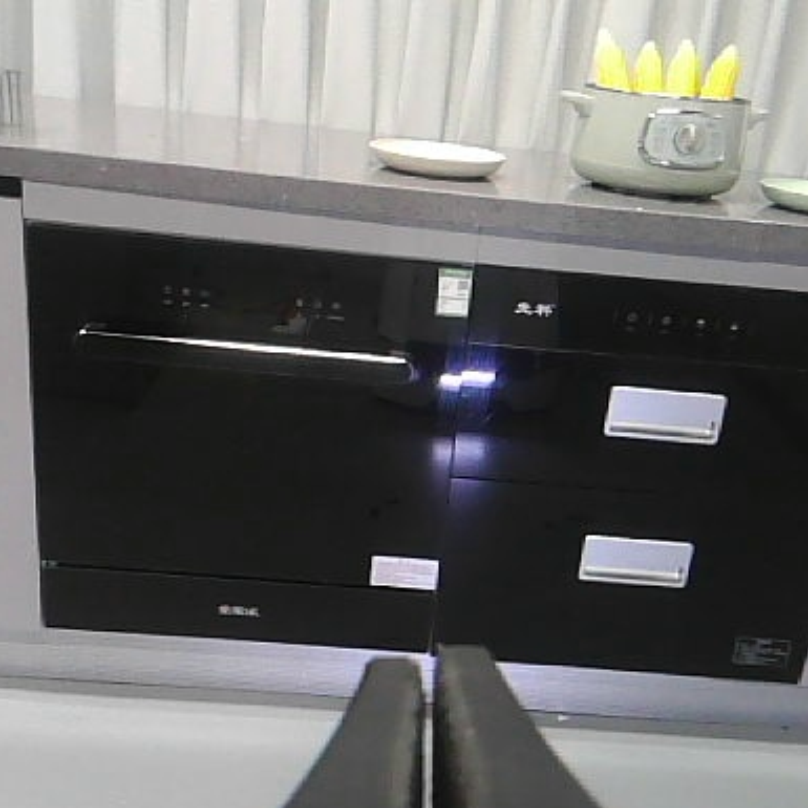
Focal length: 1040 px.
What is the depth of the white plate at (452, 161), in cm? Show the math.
Actual span ~ 17.0 cm
Edges: (373, 150), (496, 167)
Apparent span = sqrt((496 - 373)**2 + (167 - 150)**2) = 124 px
Distance from the camera = focal length * actual span / apparent span = 1040 * 17.0 / 124 = 142.6 cm
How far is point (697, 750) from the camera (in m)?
1.64
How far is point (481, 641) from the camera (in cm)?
161.1
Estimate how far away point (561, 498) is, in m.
1.51
